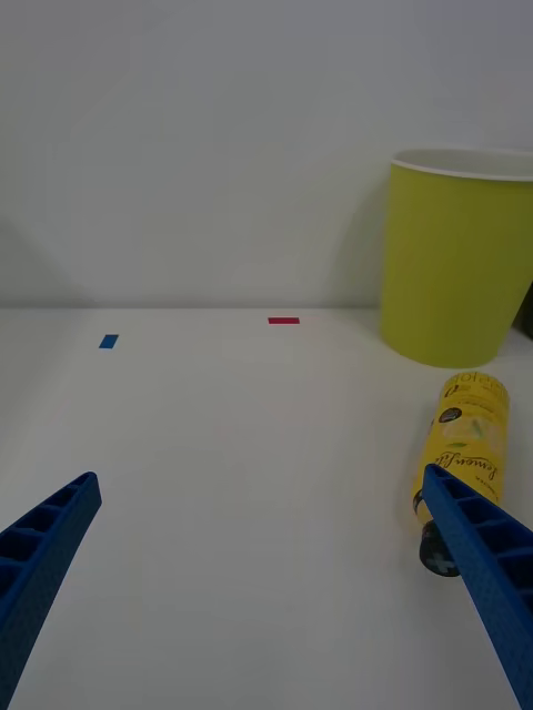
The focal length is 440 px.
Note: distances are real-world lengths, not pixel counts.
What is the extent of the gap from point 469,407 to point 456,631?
0.176 m

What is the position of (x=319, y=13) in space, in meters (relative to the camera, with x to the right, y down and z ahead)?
(0.061, -0.385, 0.483)

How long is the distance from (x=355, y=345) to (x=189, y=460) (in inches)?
11.53

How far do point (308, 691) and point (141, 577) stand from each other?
0.431 feet

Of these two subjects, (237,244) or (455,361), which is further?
(237,244)

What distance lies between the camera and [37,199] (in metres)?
0.591

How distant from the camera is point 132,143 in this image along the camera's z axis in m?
0.553

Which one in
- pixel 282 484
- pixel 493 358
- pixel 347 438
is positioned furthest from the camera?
pixel 493 358

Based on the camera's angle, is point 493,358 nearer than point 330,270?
Yes

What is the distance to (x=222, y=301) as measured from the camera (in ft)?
2.223

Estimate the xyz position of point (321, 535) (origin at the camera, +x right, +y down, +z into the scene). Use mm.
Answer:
(44, 138, 336)

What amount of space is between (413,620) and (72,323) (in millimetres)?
568

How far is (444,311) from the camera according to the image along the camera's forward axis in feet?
1.660

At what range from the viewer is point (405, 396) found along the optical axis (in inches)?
19.42

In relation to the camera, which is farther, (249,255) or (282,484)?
(249,255)

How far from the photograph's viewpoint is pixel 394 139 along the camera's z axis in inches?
21.85

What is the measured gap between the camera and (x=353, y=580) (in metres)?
0.305

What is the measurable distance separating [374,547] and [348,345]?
1.018 feet

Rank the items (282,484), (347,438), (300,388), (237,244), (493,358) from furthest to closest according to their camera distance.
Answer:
(237,244), (493,358), (300,388), (347,438), (282,484)

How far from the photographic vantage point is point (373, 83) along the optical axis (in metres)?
0.521

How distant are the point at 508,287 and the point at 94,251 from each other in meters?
0.544

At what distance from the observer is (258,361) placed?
55.5 cm

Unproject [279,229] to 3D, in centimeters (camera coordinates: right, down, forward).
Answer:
(2.0, -18.2, 61.8)
